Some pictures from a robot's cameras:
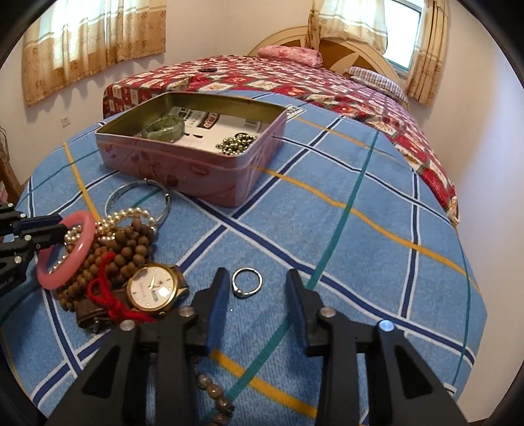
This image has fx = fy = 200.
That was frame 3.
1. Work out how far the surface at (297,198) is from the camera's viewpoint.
Around 17.8 cm.
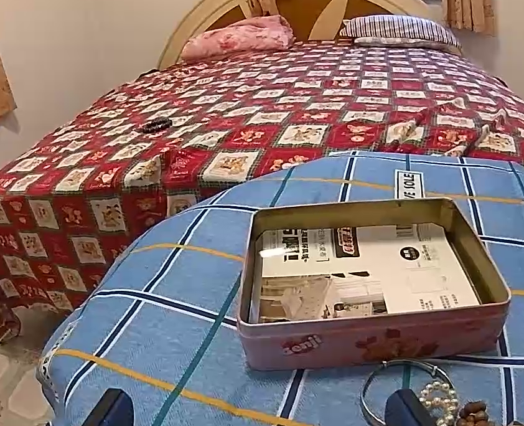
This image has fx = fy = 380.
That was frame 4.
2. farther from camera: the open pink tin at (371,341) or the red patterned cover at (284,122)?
The red patterned cover.
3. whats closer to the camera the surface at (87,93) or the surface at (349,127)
The surface at (349,127).
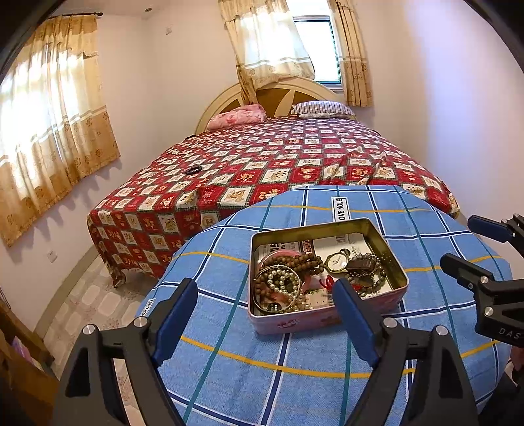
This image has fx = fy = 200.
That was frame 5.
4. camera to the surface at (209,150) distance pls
Around 111.9 cm.
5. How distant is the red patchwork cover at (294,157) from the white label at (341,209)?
Around 40.2 cm.
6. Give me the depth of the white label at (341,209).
Around 40.4 cm.
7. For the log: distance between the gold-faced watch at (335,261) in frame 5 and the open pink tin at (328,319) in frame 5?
Around 11.5 cm.
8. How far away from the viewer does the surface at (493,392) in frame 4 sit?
Around 21.0 cm.
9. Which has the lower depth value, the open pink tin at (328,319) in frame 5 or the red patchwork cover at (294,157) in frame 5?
The open pink tin.
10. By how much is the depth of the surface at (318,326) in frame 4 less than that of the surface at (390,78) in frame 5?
126.8 cm.
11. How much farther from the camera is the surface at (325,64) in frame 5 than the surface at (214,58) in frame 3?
53.4 cm.
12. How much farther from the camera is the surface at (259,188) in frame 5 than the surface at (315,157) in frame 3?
34.6 cm.
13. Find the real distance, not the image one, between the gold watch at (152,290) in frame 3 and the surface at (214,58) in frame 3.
Around 172.8 cm.
